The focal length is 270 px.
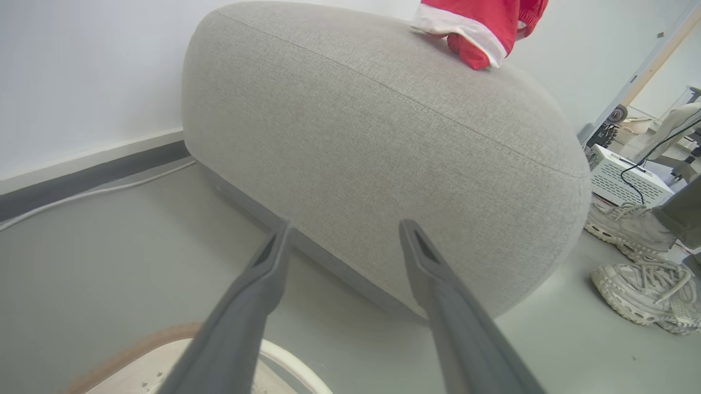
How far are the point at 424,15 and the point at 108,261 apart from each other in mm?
567

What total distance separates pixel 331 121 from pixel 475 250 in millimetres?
199

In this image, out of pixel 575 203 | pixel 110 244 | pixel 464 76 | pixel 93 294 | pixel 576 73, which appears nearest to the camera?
pixel 575 203

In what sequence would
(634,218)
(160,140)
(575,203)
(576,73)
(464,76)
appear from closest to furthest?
(575,203), (464,76), (160,140), (634,218), (576,73)

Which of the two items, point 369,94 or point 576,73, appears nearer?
point 369,94

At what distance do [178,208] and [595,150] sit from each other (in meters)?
1.601

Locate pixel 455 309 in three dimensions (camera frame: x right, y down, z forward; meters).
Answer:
(0.026, 0.026, 0.068)

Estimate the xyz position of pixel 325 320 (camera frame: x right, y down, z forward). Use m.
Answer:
(-0.044, 0.177, 0.419)

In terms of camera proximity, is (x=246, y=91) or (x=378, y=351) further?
(x=378, y=351)

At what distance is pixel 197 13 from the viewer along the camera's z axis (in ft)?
1.528

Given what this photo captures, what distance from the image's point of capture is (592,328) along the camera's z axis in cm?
56.3

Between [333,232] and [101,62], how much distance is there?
452 millimetres

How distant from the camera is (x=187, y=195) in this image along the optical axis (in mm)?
525

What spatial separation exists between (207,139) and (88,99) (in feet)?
0.723

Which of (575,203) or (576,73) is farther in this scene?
(576,73)

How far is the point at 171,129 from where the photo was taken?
558 millimetres

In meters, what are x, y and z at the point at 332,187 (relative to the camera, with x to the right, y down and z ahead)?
(-0.025, -0.025, 0.315)

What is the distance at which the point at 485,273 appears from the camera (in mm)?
273

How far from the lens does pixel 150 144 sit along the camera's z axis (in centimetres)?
52.9

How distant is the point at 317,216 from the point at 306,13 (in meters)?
0.267

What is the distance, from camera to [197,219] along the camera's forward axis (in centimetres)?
48.9

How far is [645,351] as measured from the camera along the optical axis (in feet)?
1.799

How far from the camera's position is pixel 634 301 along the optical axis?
0.594 metres
